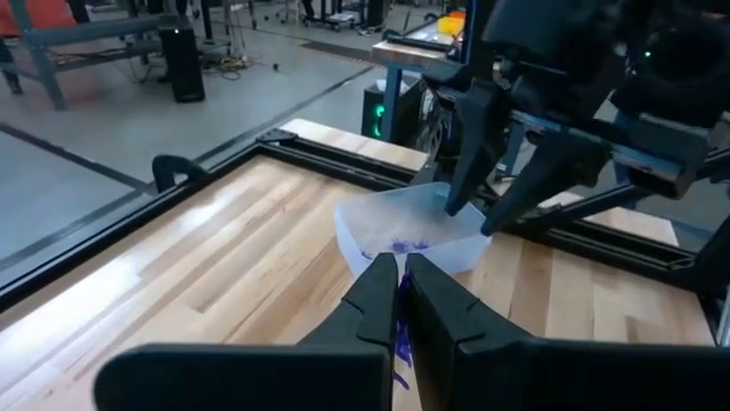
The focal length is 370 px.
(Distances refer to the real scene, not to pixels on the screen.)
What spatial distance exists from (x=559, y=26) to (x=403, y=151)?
23.52 inches

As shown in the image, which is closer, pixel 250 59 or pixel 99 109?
pixel 99 109

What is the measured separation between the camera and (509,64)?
0.743 feet

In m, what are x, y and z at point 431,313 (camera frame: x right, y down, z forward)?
(0.013, 0.021, 0.074)

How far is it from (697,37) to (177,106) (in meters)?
3.564

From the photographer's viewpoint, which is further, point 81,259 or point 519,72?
point 81,259

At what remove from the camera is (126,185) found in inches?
85.06

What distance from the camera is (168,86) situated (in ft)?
11.563

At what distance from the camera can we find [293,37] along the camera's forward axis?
5.246 m

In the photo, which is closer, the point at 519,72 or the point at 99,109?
the point at 519,72

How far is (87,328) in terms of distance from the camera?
1.273 ft

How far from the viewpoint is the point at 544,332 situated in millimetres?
426

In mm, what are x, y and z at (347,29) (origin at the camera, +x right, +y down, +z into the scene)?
(-312, -2818, 5778)

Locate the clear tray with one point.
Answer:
[412, 228]

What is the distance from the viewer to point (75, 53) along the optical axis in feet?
10.937

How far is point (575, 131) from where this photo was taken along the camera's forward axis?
211mm

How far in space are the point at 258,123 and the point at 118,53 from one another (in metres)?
1.659

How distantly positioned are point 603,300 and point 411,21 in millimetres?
5659
